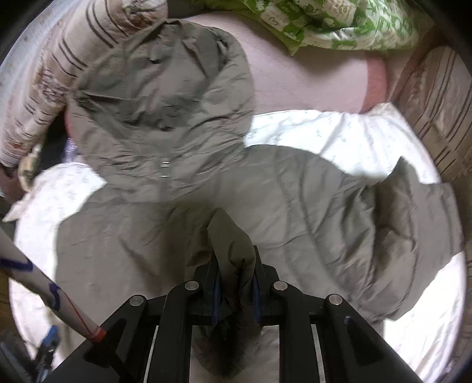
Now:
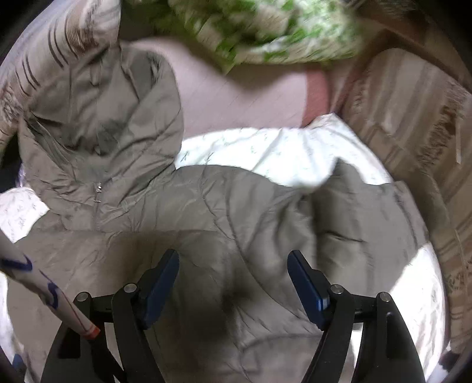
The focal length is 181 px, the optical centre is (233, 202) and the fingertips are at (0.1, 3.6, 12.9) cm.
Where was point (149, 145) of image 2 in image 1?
[222, 124]
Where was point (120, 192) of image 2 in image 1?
[192, 168]
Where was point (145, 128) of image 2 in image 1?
[218, 106]
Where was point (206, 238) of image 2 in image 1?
[281, 218]
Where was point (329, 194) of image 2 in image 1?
[392, 192]
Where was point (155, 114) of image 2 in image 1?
[229, 93]
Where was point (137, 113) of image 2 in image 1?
[209, 91]
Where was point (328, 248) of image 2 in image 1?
[386, 241]
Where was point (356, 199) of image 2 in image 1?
[413, 199]
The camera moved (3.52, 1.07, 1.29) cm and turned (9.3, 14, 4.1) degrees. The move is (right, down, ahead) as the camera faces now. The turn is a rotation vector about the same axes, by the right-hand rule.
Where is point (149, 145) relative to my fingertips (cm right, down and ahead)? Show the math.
Same point in image 1: (222, 124)
Lens distortion: too large to triangulate
Depth by eye ≈ 20.5 cm
Right of the camera ≈ -10.7 cm
Down from the camera ≈ -7.3 cm
Offset = (right, down, depth) - fingertips = (-10.7, -7.3, 20.5) - (0.1, 3.6, 12.9) = (-10.8, -10.9, 7.6) cm
Between the fingers? no
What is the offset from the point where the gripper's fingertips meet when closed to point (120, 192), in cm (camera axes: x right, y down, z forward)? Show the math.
Same point in image 1: (192, 168)
Lens distortion: too large to triangulate
Depth by eye ≈ 19.8 cm
Right of the camera ≈ -14.3 cm
Down from the camera ≈ -1.3 cm
Offset = (right, down, depth) - fingertips = (-14.3, -1.3, 19.8) - (0.1, 3.6, 12.9) = (-14.4, -4.9, 6.9) cm
Between the fingers? no
